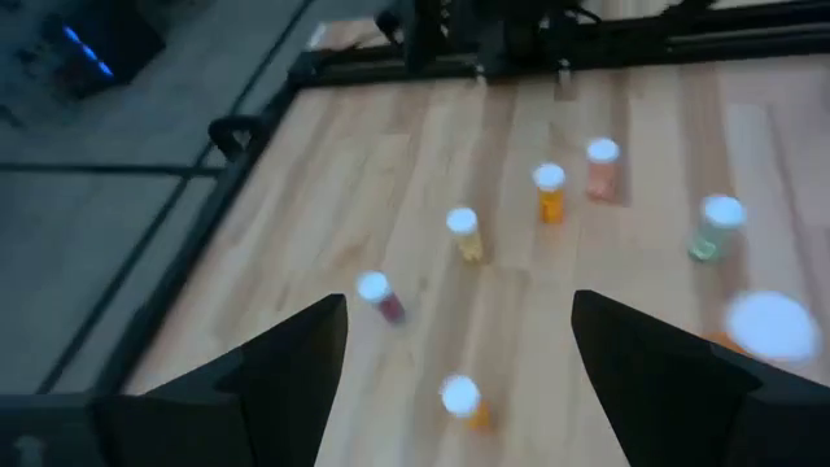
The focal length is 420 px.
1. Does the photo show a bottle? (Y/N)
Y
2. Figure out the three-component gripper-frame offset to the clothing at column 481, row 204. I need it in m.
The camera can't see the clothing from here.
